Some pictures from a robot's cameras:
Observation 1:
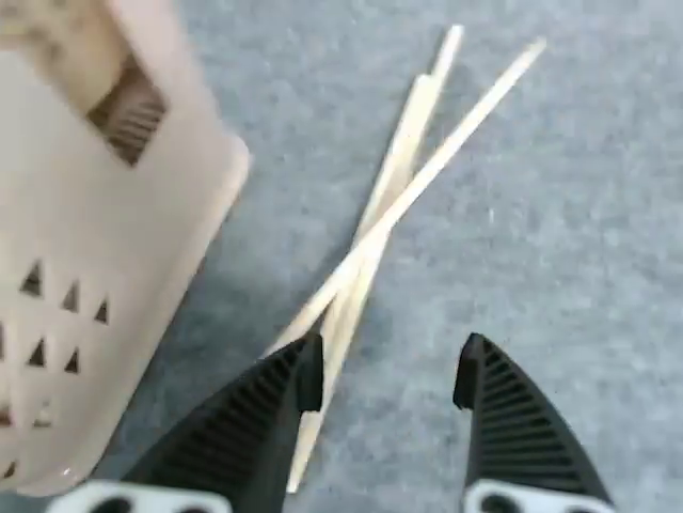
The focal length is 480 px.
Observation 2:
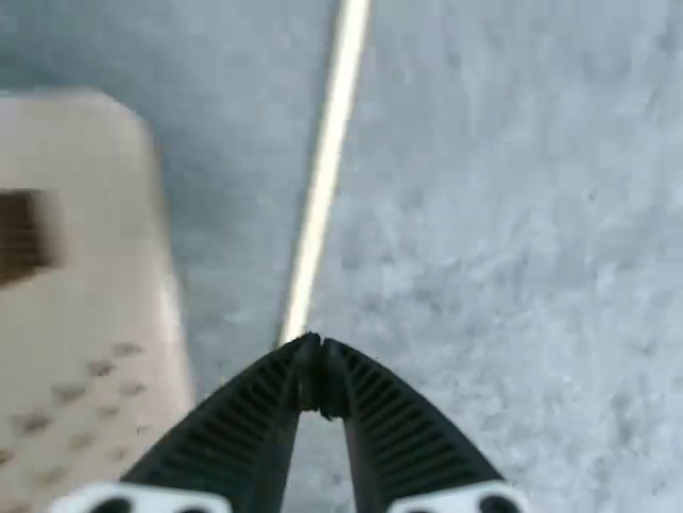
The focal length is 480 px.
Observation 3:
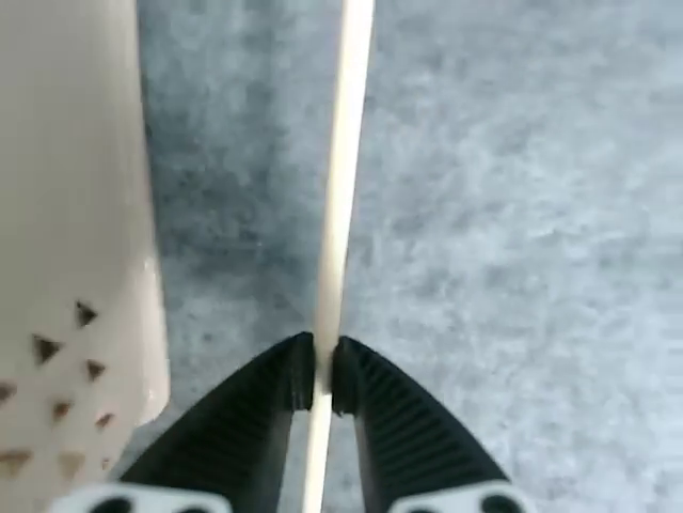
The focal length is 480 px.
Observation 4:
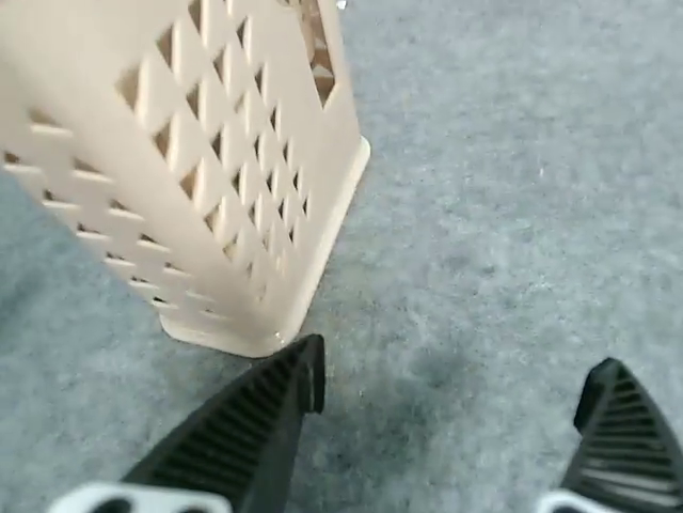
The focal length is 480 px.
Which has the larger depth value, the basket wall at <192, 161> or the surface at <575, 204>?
the surface at <575, 204>
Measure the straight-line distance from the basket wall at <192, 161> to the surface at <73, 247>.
17.3cm
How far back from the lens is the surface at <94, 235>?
14.8cm
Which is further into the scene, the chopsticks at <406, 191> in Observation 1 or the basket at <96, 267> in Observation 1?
the chopsticks
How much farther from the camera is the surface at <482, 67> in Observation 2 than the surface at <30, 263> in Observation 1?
5.2cm
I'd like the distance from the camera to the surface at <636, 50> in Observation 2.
15.4cm
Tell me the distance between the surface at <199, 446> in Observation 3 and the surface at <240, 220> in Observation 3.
7.0cm
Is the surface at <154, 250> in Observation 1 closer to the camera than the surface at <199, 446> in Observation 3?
no
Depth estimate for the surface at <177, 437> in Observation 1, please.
8.6cm
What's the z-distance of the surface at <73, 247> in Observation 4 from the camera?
26.4cm
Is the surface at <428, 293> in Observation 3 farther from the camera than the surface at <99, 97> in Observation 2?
no
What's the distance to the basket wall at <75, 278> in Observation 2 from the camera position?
14.0cm
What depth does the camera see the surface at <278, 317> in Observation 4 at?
19.5cm
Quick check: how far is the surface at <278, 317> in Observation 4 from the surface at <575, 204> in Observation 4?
14.4cm
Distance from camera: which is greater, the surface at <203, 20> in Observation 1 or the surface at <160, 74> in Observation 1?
the surface at <203, 20> in Observation 1
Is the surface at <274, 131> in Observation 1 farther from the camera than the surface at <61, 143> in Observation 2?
yes
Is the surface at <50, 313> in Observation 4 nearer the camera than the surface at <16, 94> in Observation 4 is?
no
